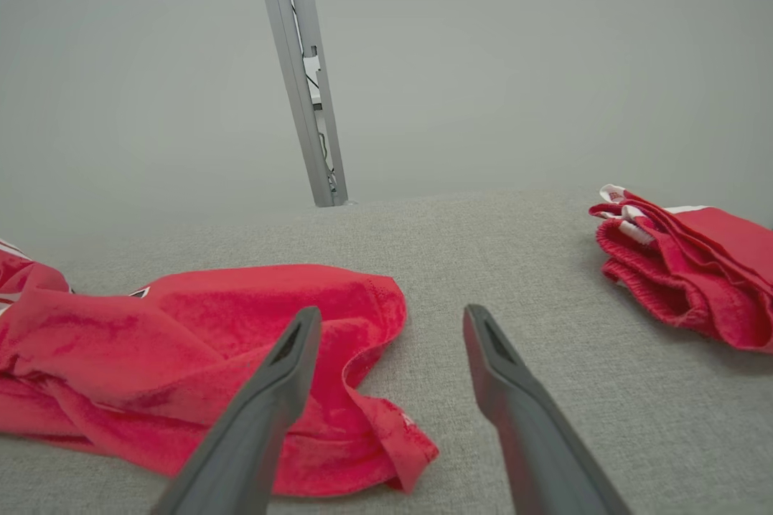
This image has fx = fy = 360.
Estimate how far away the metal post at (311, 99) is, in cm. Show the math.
Physical span ~ 6.9 cm
Edges: (290, 104), (330, 96)
Span in the image = sqrt((330 - 290)**2 + (104 - 96)**2) = 41 px
Depth = focal length * physical span / span in the image = 360 * 6.9 / 41 = 60.6 cm
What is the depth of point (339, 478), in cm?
13.7
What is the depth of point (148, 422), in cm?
15.4
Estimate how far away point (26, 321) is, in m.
0.185
